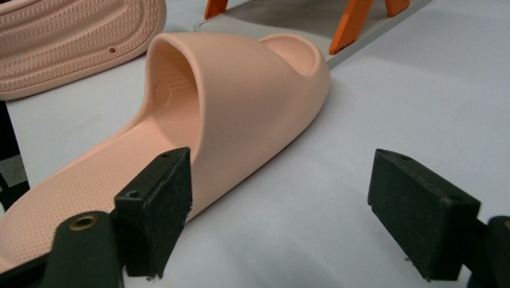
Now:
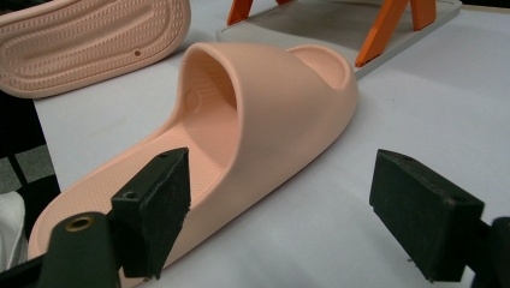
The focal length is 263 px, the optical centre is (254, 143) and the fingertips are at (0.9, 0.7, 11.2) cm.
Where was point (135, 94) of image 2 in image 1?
[110, 91]
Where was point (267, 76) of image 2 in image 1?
[231, 64]
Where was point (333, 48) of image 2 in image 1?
[305, 36]
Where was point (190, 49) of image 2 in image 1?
[154, 41]
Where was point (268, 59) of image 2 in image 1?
[233, 48]
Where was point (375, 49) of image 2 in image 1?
[349, 36]
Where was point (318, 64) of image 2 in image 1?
[289, 52]
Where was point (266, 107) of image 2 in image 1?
[230, 95]
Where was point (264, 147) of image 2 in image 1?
[229, 136]
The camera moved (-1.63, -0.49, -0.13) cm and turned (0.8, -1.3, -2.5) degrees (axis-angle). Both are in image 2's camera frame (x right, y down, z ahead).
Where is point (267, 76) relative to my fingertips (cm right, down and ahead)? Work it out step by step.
In image 1: (231, 64)
Lens distortion: small
Without the rotation = (231, 64) rotated by (-0.8, 1.3, 2.5) degrees = (240, 67)
Parallax in x = 240 − 267 = -27 px
Pixels from centre = 240 − 254 = -14 px
Depth = (focal length × move right − pixels from centre × move ahead) ÷ parallax = (263 × (-1.63) − (-14) × (-0.13)) ÷ (-27) = (-428.69 − 1.82) ÷ (-27) = -430.51 ÷ (-27) = 15.9 cm
Right of the camera = (x − centre x) × depth ÷ focal length = (267 − 254) × 15.9 ÷ 263 = 0.8 cm
Down from the camera = (y − centre y) × depth ÷ focal length = (76 − 143) × 15.9 ÷ 263 = -4.1 cm
Offset = (right, down, depth) − fingertips = (0.8, -4.1, 15.9) − (0.9, 0.7, 11.2) = (-0.1, -4.8, 4.7) cm
Between the fingers? no
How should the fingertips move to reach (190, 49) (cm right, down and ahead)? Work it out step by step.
In image 1: (154, 41)
Lens distortion: small
Without the rotation = (154, 41) rotated by (-0.8, 1.3, 2.5) degrees = (166, 42)
Parallax in x = 166 − 190 = -24 px
Pixels from centre = 166 − 254 = -88 px
Depth = (focal length × move right − pixels from centre × move ahead) ÷ parallax = (263 × (-1.63) − (-88) × (-0.13)) ÷ (-24) = (-428.69 − 11.44) ÷ (-24) = -440.13 ÷ (-24) = 18.3 cm
Right of the camera = (x − centre x) × depth ÷ focal length = (190 − 254) × 18.3 ÷ 263 = -4.5 cm
Down from the camera = (y − centre y) × depth ÷ focal length = (49 − 143) × 18.3 ÷ 263 = -6.5 cm
Offset = (right, down, depth) − fingertips = (-4.5, -6.5, 18.3) − (0.9, 0.7, 11.2) = (-5.4, -7.2, 7.1) cm
Between the fingers? no
